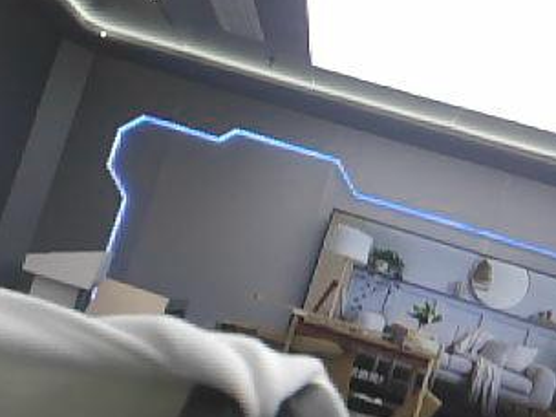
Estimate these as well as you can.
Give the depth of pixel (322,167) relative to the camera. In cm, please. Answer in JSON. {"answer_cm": 631.9}
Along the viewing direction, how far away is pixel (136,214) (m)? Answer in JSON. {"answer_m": 6.417}
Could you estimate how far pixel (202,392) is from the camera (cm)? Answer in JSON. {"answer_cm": 11.2}
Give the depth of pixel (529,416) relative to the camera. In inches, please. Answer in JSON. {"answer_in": 213.9}
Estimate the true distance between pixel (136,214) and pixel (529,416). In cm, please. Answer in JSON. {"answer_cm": 293.5}
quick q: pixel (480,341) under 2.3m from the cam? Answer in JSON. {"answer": false}
